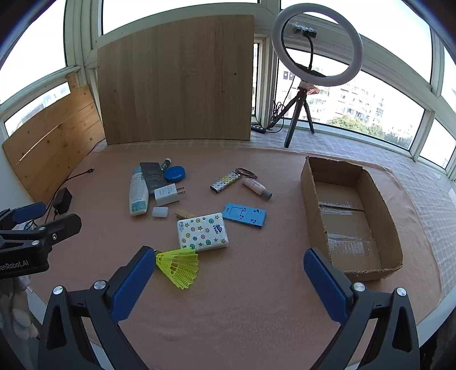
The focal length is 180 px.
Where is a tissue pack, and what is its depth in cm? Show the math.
Location: (202, 234)
Endpoints: (178, 237), (226, 229)
Size in the image = sqrt((226 - 178)^2 + (237 - 229)^2) = 49 px
Physical size: about 7.6 cm
Depth = focal length * physical size / size in the image = 180 * 7.6 / 49 = 27.9 cm
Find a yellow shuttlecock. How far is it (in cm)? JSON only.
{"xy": [178, 266], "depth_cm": 25.3}
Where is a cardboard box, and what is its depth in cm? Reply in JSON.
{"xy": [310, 199], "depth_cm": 30.2}
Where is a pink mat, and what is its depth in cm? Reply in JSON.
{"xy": [242, 313], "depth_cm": 20.7}
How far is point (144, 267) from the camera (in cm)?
8.7
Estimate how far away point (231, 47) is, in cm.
35.5
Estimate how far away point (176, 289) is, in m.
0.230
